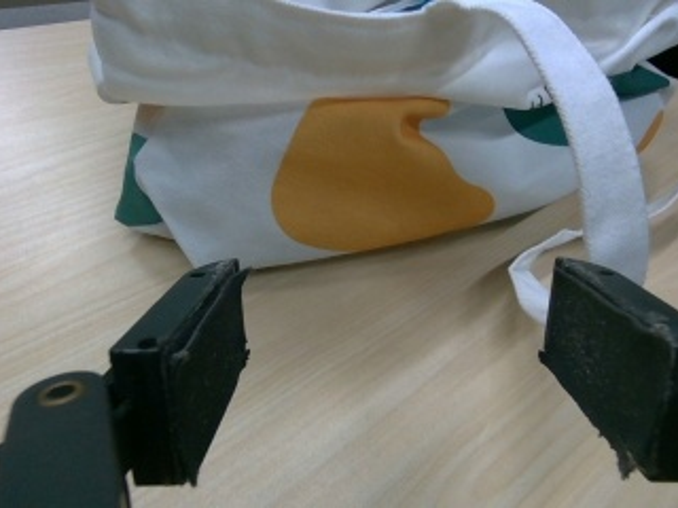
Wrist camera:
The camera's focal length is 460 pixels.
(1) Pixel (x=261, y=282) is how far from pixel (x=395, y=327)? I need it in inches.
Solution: 3
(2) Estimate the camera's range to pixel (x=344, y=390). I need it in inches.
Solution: 7
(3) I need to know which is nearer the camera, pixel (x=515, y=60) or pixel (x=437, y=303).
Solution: pixel (x=515, y=60)
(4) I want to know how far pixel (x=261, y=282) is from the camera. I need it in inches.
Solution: 9
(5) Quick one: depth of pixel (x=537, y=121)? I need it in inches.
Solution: 9
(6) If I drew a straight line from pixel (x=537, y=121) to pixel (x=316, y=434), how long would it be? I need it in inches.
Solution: 7
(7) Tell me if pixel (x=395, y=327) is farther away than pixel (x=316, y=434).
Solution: yes
